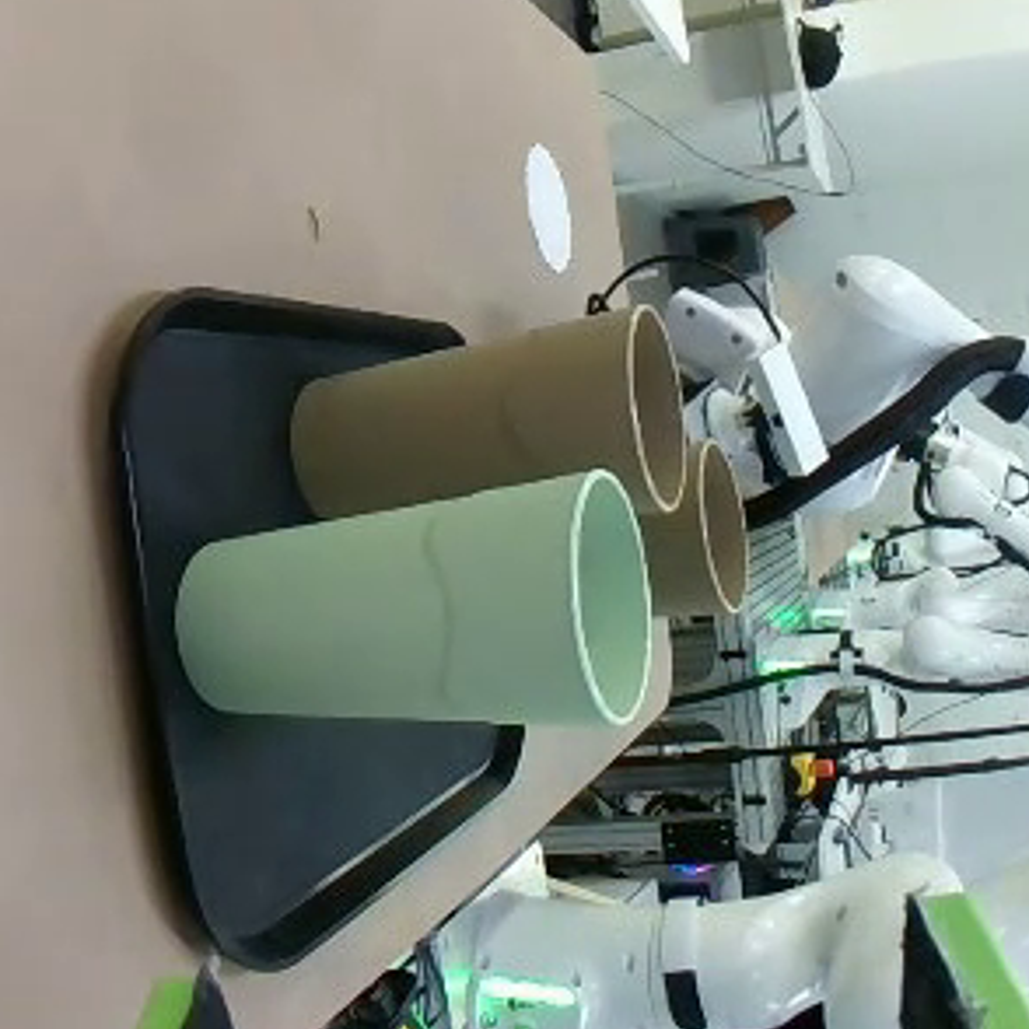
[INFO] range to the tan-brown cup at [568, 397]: 480 millimeters
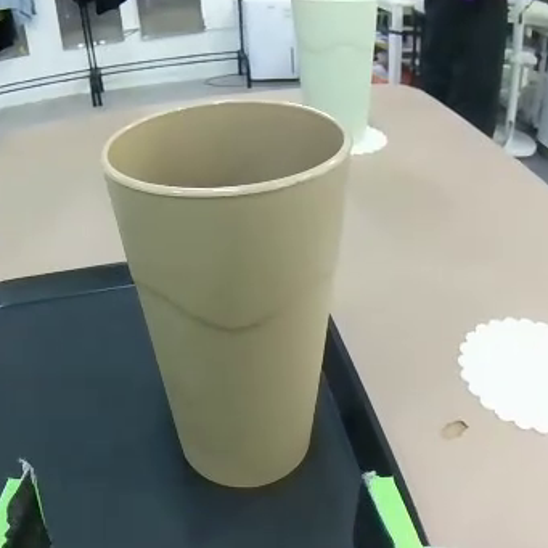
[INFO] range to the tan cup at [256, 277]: 181 millimeters
